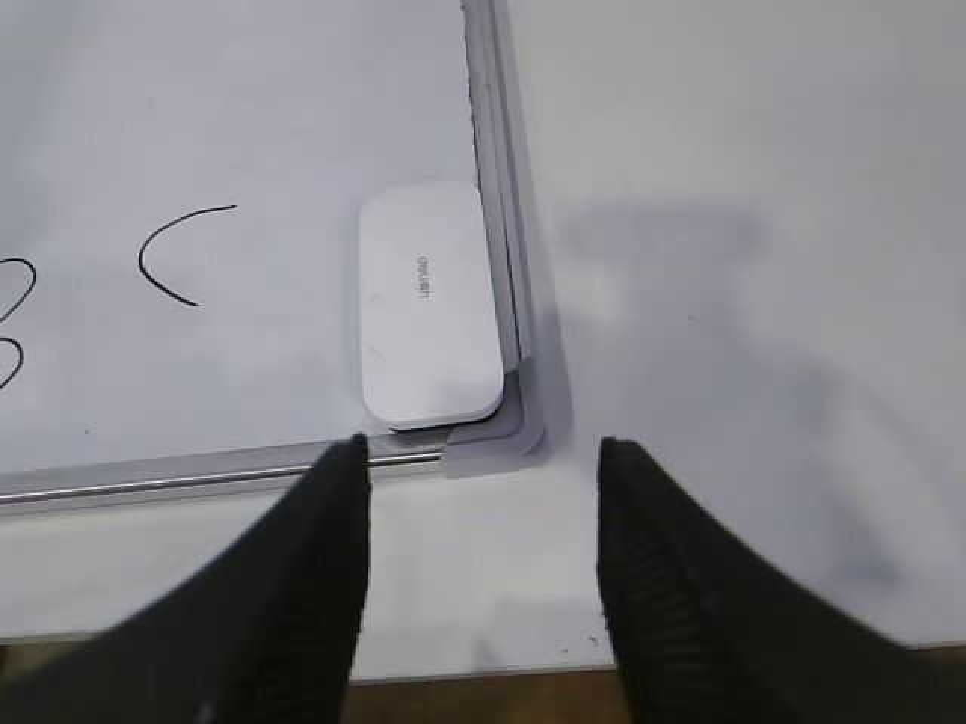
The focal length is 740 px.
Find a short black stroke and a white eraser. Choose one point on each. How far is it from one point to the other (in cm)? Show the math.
Short black stroke: pixel (213, 210), depth ≈ 41.7 cm
White eraser: pixel (430, 338), depth ≈ 32.9 cm
Gap in the image plane ≈ 14.7 cm
Depth gap = 41.7 − 32.9 = 8.8 cm
Straight-line distance = √(gap in the image plane² + depth gap²) = √(14.7² + 8.8²) = 17.1 cm
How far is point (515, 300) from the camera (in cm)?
36.9
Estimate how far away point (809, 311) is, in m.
0.364
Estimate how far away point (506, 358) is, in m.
0.352
